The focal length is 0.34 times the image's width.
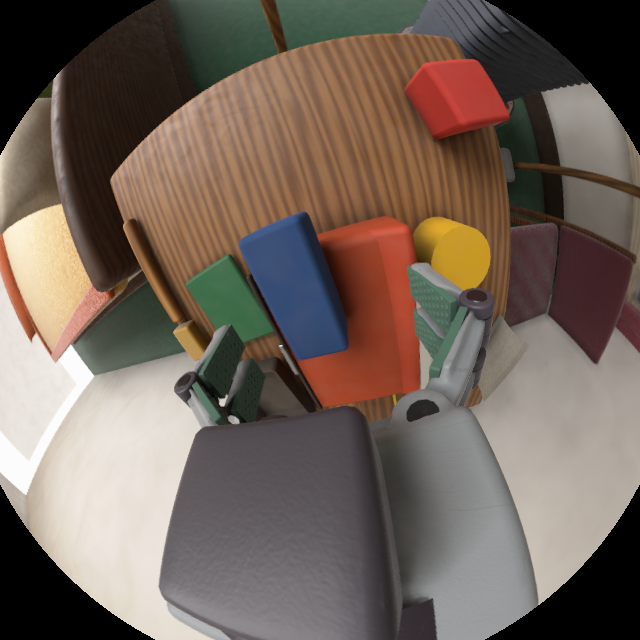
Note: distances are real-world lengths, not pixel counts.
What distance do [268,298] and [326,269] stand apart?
2.27 inches

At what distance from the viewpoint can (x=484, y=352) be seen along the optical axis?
81 millimetres

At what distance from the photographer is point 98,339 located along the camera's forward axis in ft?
5.383

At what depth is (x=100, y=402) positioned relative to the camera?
1.342 meters

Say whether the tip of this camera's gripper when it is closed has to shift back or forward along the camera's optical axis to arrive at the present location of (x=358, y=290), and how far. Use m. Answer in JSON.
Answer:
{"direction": "forward", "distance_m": 0.091}

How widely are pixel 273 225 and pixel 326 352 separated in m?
0.123

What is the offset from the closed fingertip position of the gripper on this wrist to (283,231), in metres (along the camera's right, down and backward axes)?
(-0.031, -0.069, -0.009)

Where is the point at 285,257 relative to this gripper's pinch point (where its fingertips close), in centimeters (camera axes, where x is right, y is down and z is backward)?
(-3.0, -5.3, -2.0)

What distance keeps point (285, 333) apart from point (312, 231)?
0.094 meters

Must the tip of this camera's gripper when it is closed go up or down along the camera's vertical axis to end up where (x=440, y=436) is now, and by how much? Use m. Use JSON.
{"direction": "down", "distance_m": 0.018}

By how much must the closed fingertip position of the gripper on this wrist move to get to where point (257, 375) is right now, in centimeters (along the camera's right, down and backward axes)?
(-4.8, 3.3, -0.8)

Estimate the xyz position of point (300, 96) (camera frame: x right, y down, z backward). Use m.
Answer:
(-0.025, -0.284, -0.169)

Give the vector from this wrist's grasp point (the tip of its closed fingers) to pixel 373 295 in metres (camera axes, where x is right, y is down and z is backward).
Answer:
(0.054, -0.032, -0.093)

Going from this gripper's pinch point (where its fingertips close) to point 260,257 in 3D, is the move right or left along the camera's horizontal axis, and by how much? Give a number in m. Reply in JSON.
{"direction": "left", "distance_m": 0.050}

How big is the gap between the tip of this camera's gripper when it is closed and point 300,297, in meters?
0.050

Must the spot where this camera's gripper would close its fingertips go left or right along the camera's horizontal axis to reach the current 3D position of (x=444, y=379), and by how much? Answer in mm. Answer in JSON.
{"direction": "right", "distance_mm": 31}

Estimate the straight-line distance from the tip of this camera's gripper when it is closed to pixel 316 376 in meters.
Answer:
0.185

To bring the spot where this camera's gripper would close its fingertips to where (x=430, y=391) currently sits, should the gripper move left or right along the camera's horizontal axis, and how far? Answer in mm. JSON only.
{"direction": "right", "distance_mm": 24}

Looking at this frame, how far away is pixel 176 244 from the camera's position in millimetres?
289

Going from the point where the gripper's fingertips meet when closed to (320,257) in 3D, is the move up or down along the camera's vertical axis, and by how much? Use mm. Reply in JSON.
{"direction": "up", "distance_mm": 58}
